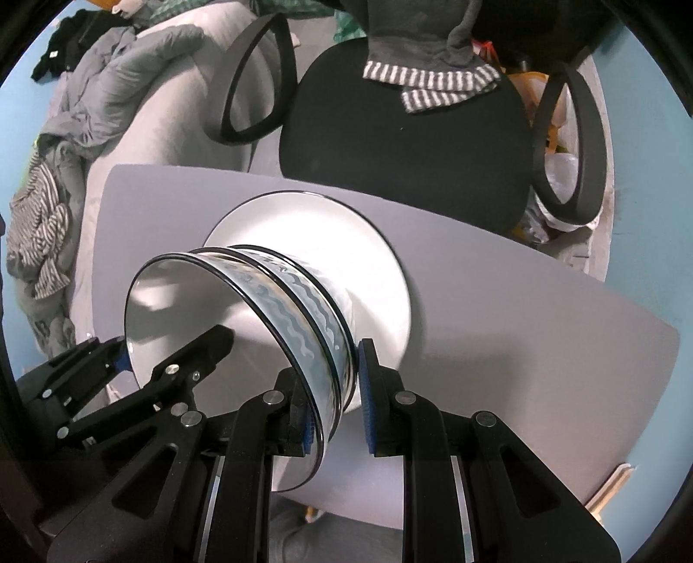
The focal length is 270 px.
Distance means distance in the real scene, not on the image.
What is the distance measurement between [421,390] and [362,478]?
134 mm

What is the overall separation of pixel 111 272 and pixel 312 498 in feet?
1.37

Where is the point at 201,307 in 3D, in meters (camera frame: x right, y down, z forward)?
(-0.073, 0.015, 0.132)

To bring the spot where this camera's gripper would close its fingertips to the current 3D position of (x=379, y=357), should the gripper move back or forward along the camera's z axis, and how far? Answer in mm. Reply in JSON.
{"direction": "forward", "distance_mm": 39}

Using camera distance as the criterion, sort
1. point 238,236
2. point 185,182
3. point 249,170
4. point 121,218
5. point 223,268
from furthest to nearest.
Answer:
1. point 249,170
2. point 121,218
3. point 185,182
4. point 238,236
5. point 223,268

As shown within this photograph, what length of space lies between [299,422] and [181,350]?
0.07 metres

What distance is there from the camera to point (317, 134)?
424 millimetres

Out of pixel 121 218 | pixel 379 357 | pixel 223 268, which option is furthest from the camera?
pixel 121 218

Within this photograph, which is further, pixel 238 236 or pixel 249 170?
pixel 249 170

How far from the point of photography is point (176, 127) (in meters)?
0.57

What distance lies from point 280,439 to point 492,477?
0.195ft

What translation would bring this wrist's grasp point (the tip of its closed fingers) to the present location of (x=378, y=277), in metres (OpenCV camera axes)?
(0.025, -0.038, 0.034)

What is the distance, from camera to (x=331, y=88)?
40.7 cm

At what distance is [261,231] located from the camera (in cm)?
18.6

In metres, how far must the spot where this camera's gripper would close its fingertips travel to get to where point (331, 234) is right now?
0.08

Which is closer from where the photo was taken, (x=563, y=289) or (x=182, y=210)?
(x=563, y=289)

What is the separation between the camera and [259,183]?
0.743ft

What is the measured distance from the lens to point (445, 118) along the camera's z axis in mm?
373

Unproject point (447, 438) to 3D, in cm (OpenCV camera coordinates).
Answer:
(3.3, 4.7, 6.5)

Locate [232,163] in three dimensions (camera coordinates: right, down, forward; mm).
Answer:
(-372, -418, 845)

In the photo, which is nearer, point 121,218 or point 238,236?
point 238,236

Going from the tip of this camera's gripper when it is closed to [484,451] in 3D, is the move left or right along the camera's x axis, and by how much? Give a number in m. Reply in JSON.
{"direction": "right", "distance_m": 0.039}

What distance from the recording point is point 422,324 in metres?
0.21

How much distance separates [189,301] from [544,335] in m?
0.28

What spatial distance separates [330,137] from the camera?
421 mm

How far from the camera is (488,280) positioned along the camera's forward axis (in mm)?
196

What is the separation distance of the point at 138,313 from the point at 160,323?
0.01 metres
